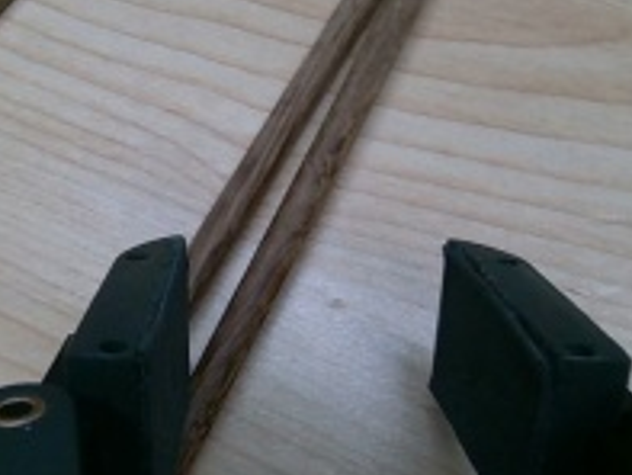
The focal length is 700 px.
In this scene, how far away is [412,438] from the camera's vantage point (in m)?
0.108

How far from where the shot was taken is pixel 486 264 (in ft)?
0.283

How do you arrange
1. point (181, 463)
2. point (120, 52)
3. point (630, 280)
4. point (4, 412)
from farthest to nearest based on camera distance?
point (120, 52), point (630, 280), point (181, 463), point (4, 412)

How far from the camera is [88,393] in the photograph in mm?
69

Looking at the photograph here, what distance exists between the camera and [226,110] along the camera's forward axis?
141 millimetres

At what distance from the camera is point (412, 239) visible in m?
0.127

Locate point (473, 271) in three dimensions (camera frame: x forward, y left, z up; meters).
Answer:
(0.085, -0.019, -0.004)

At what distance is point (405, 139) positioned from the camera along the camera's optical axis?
0.455 ft

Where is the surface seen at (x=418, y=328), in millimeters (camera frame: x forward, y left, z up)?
(117, -17, -15)

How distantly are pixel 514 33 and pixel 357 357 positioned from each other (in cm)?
8.3

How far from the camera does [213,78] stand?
0.146m

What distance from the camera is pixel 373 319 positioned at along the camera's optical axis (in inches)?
4.65

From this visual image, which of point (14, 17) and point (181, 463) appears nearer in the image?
point (181, 463)

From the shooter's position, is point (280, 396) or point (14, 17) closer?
point (280, 396)

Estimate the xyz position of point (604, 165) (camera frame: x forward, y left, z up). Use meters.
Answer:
(0.136, -0.054, 0.013)

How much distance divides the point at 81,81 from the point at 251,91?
36 mm

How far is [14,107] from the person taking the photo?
0.461ft

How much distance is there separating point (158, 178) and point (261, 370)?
0.144ft

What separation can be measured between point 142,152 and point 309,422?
62 mm

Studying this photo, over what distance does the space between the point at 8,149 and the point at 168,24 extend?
45mm

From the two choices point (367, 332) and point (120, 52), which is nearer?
point (367, 332)

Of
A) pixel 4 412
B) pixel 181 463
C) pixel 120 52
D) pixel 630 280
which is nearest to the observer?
pixel 4 412

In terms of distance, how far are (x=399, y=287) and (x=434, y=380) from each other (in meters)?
0.018
